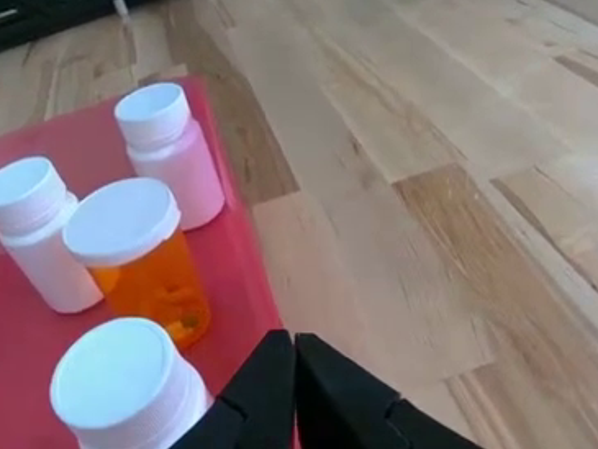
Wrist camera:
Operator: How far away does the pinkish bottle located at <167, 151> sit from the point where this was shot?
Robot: 26.2 cm
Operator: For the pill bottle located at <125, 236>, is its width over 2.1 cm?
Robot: yes
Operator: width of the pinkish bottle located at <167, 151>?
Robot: 3.8 cm
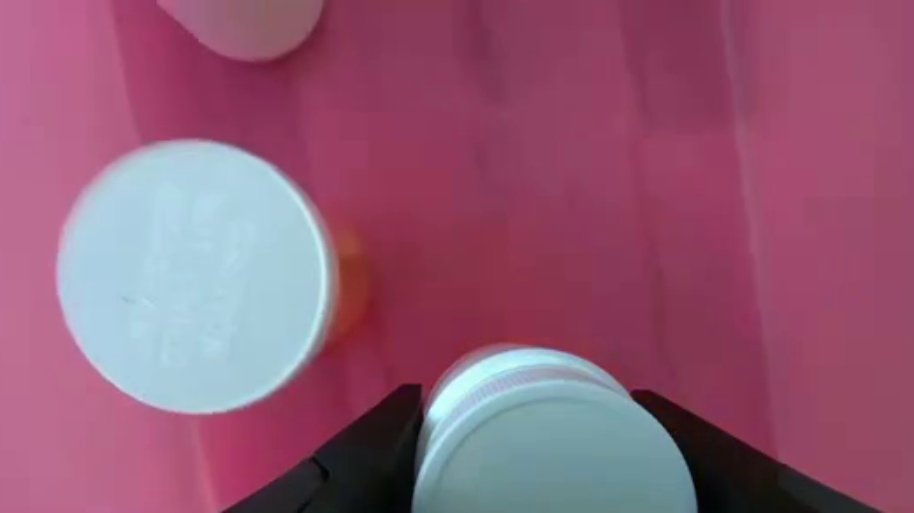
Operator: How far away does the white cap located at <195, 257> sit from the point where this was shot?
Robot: 9.3 cm
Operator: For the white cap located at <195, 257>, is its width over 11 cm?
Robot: no
